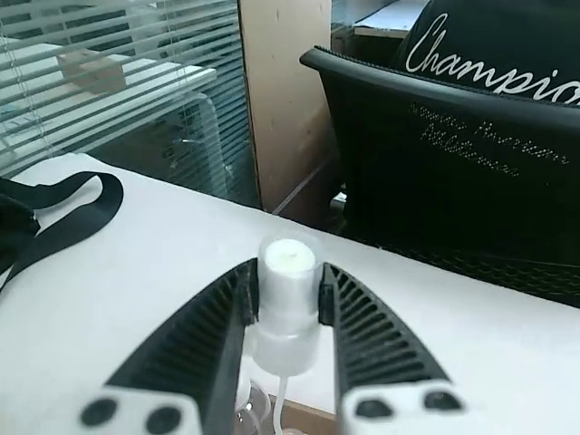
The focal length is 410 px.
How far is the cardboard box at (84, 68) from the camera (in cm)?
84.2
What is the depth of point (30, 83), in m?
0.73
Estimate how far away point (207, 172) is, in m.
1.24
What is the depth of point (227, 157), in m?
1.29
